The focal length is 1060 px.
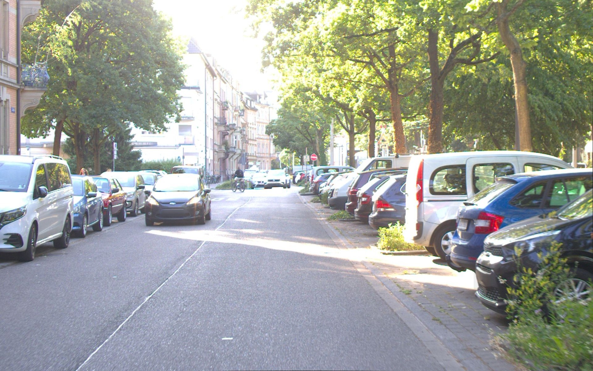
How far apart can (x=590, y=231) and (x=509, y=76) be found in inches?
1490

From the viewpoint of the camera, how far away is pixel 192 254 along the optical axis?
758 inches

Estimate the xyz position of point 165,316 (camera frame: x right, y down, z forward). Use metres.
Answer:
(-1.36, 1.41, 11.15)

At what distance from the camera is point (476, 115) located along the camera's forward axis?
172 feet

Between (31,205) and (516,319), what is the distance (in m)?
11.7

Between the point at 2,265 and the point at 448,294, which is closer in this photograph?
the point at 448,294

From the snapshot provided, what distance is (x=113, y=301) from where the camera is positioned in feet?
41.1

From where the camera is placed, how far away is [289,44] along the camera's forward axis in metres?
44.5

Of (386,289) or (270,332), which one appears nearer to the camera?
(270,332)

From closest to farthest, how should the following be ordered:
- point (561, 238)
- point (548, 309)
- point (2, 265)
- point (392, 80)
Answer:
1. point (548, 309)
2. point (561, 238)
3. point (2, 265)
4. point (392, 80)

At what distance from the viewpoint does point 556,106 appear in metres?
45.0

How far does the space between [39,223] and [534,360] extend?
500 inches

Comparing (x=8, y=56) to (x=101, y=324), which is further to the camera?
(x=8, y=56)

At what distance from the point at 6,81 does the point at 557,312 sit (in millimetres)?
31562

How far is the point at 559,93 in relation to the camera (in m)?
46.7

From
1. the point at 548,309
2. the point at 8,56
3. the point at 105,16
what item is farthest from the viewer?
the point at 105,16

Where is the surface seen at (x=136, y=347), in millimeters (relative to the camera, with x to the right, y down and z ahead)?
(-1387, 1445, 9284)

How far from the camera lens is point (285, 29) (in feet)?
137

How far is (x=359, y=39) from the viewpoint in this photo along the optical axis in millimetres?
36606

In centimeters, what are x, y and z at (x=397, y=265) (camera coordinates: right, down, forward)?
(171, 137, 1753)

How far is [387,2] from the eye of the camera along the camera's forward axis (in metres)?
30.3

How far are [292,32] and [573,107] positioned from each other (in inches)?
527

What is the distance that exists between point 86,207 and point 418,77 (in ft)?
74.6
